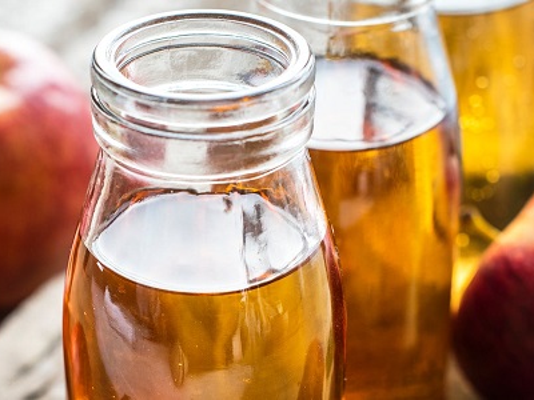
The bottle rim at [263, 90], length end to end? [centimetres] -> 4.1
